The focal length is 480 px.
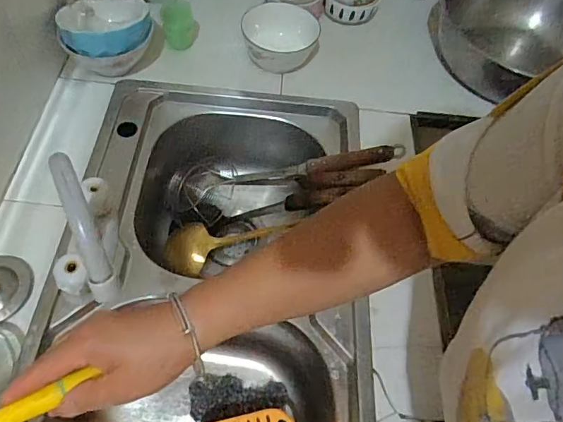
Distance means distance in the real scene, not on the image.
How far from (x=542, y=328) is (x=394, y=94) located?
88.8cm

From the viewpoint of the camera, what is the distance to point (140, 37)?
67.8 centimetres

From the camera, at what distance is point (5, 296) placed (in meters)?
0.573

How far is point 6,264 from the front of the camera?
1.914ft

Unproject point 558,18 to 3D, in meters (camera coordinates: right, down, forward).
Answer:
(0.497, -0.349, 0.869)

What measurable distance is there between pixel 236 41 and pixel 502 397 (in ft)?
2.397

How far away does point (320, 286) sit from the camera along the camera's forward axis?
38.5cm

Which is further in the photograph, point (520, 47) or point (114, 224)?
point (520, 47)

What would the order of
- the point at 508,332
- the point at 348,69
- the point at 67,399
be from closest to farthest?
the point at 508,332 < the point at 67,399 < the point at 348,69

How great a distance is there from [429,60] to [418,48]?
0.160 feet

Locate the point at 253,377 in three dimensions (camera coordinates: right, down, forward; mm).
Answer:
(-43, 243, 720)

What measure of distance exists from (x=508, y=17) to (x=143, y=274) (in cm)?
77.8

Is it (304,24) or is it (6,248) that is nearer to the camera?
(6,248)

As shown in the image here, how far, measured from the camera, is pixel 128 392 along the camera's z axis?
34.2 cm

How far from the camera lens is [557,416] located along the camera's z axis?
0.862 feet

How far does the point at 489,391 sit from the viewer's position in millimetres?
300

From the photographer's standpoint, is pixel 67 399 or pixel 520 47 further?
pixel 520 47

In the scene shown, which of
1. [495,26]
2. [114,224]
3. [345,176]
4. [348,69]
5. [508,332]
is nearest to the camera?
[508,332]

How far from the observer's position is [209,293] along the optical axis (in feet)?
1.207

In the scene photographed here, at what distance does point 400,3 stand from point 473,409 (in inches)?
31.90

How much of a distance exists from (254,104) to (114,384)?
0.519m

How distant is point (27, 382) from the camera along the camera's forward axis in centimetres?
34.3

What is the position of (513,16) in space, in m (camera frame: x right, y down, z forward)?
(0.420, -0.356, 0.872)
